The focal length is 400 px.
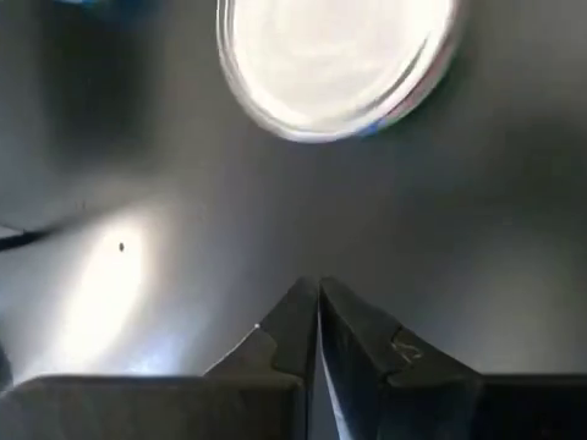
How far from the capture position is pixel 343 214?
0.180 m

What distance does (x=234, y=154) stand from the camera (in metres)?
0.201

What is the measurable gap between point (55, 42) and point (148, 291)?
17.1 cm

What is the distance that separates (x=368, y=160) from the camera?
0.556ft

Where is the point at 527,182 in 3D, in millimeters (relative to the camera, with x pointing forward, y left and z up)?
(144, -84, 13)

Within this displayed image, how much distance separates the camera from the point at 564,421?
3.6cm

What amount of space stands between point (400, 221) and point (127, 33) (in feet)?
0.591

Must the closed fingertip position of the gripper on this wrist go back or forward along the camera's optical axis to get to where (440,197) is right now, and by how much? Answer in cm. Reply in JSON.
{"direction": "forward", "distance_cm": 4.9}

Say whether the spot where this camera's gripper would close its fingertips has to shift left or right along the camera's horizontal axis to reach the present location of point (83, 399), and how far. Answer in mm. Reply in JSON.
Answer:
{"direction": "left", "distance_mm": 25}

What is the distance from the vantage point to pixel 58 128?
26.3 centimetres

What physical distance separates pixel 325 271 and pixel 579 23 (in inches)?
5.14

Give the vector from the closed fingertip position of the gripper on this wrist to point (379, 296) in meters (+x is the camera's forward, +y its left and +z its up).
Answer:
(0.069, -0.032, -0.014)

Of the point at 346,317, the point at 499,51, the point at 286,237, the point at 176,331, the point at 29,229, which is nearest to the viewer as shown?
the point at 346,317

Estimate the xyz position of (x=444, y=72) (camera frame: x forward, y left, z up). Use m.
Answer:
(0.148, -0.056, 0.054)

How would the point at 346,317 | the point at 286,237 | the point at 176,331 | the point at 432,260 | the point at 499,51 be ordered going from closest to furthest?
1. the point at 346,317
2. the point at 499,51
3. the point at 432,260
4. the point at 286,237
5. the point at 176,331

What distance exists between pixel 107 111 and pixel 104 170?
0.120ft

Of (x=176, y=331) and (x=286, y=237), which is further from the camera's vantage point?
(x=176, y=331)

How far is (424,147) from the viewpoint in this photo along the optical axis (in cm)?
15.8

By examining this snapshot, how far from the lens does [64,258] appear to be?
0.944ft

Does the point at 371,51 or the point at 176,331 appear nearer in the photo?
the point at 371,51

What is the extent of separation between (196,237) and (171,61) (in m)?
0.096

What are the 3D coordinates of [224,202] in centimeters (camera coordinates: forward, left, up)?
(20.9, 3.7, 0.9)

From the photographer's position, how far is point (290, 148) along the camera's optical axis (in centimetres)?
18.6

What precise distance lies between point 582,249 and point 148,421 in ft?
0.512

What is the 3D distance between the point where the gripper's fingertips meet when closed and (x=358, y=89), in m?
0.083

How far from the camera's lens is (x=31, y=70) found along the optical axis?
0.265 meters

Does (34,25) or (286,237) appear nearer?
(286,237)
